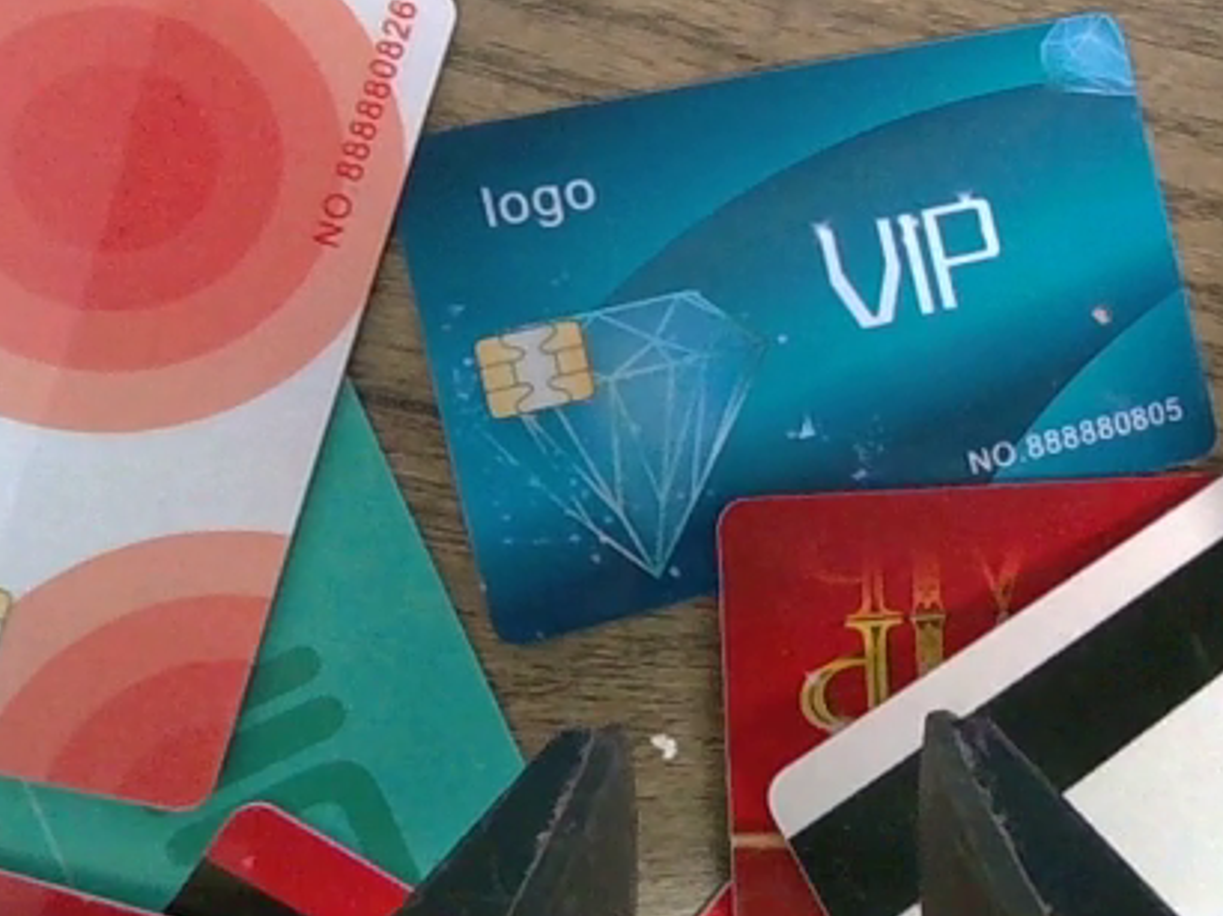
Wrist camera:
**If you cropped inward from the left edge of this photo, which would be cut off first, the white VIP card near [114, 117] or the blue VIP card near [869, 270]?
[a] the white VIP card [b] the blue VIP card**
[a]

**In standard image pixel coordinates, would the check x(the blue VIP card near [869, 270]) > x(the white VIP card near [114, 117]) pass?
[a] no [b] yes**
[b]

